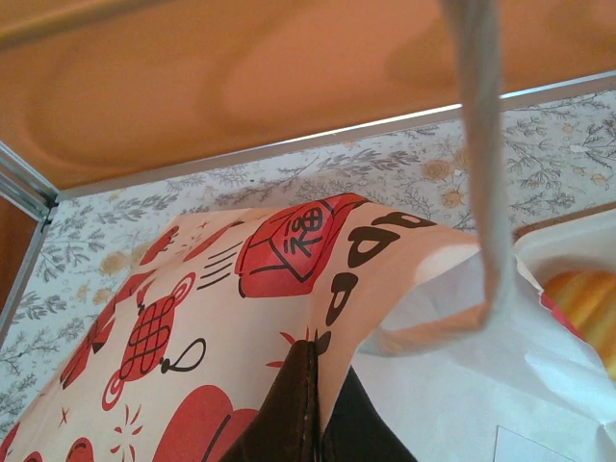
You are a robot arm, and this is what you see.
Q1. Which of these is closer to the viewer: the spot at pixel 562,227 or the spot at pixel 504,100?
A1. the spot at pixel 562,227

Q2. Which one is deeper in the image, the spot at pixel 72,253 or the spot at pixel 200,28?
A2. the spot at pixel 72,253

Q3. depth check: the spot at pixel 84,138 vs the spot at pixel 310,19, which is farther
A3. the spot at pixel 84,138

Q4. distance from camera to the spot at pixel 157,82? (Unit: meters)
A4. 0.408 meters

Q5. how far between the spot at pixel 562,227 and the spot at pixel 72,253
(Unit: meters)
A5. 0.499 meters

